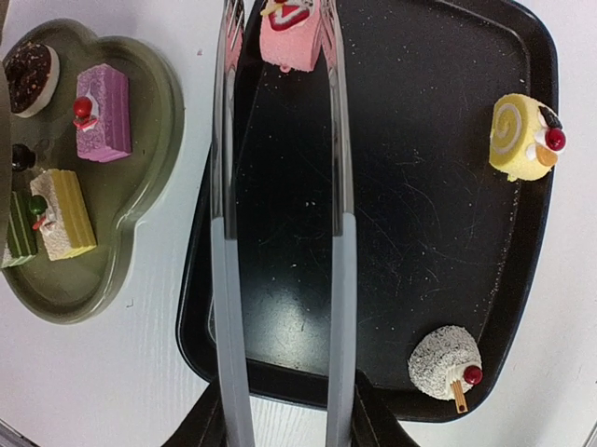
(1) At which pixel can you see a pink cake, and how far away, in cm? It may not be in the frame, in which case answer None.
Solution: (290, 37), 16 centimeters
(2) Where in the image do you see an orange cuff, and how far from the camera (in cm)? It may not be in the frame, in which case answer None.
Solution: None
(3) Is the yellow roll cake at (524, 137) on the gripper's right or left side? It may not be in the frame, in which case answer None.
Solution: right
(4) Where in the image do you see a cherry, and how far from the camera (in cm)? It may not be in the frame, in which case answer None.
Solution: (473, 375), 18 centimeters
(5) State the gripper-frame displacement from the fingertips to the black tray at (421, 185). No need to be exact. It may not be in the frame, in which case answer None.
Solution: right by 9 centimeters; up by 2 centimeters; forward by 14 centimeters
